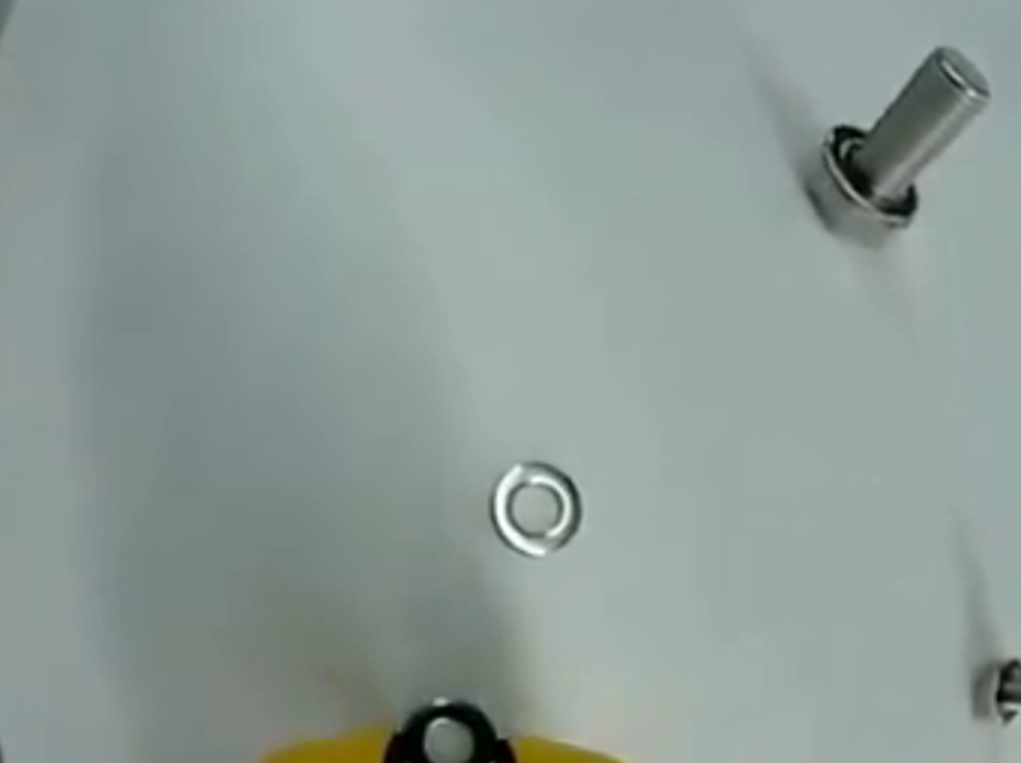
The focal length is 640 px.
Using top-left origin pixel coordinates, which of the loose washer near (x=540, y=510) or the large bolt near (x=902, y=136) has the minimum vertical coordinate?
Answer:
the large bolt
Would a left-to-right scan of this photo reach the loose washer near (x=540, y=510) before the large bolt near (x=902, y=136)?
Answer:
yes
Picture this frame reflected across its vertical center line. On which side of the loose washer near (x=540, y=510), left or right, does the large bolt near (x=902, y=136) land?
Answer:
left
